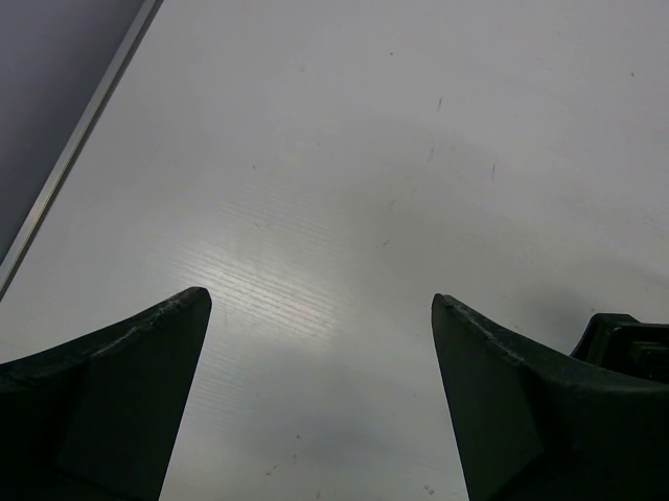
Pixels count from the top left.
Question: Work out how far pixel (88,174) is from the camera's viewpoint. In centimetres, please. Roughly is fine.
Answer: It's roughly 36 centimetres from the lens.

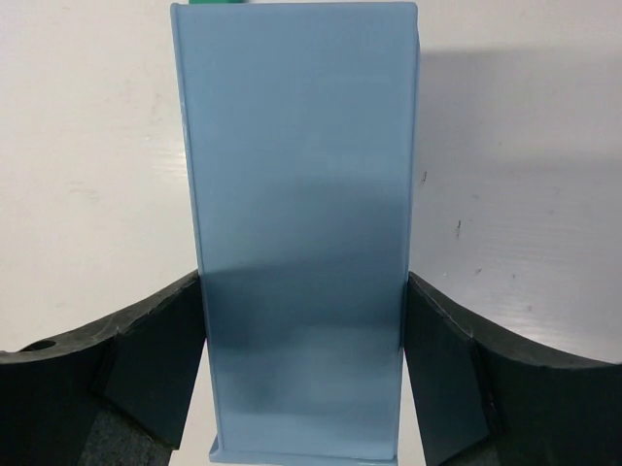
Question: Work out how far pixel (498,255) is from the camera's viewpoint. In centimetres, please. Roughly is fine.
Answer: It's roughly 23 centimetres from the lens.

